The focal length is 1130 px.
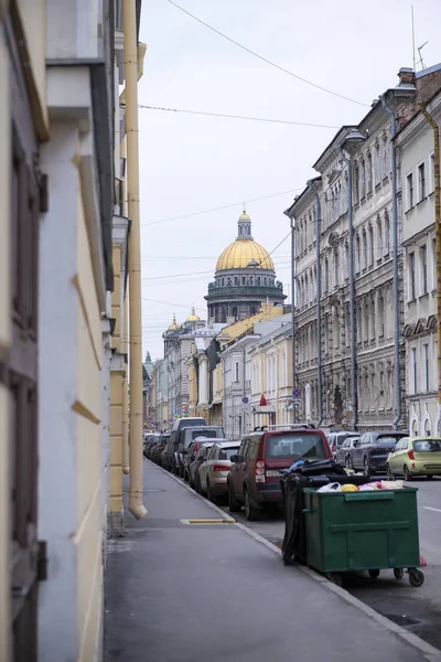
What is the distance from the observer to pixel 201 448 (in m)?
33.1

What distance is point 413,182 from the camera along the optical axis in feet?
165

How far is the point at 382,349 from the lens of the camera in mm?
55562

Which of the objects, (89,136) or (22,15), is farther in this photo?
(89,136)

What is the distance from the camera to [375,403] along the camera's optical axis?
186 feet

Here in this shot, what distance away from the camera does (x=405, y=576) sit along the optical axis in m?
13.3

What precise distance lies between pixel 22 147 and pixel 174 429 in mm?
51230

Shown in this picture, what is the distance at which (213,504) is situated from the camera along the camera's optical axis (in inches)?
1011

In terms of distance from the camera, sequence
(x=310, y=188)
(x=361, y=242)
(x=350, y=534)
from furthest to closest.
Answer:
(x=310, y=188) > (x=361, y=242) > (x=350, y=534)

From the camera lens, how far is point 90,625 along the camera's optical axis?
5.25 metres

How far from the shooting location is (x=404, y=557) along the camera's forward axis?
39.5 feet

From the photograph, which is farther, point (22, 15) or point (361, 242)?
point (361, 242)

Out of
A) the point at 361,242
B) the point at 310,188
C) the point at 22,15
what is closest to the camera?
the point at 22,15

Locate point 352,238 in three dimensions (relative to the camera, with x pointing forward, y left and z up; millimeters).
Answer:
(60375, -7059, 4932)

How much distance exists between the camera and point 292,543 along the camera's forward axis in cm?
1342

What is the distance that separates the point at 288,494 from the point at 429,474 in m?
23.5

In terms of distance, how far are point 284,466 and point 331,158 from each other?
47.1 meters

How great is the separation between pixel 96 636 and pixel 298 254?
7391cm

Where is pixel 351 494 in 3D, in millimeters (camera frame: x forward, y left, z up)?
(11953, -1386, -1737)

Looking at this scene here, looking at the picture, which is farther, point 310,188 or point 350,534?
point 310,188

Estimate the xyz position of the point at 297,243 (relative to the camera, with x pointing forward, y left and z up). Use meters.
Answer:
(79.44, -5.40, 6.18)

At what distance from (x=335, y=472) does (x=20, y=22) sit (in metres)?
11.6

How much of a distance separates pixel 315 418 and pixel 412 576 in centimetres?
5735
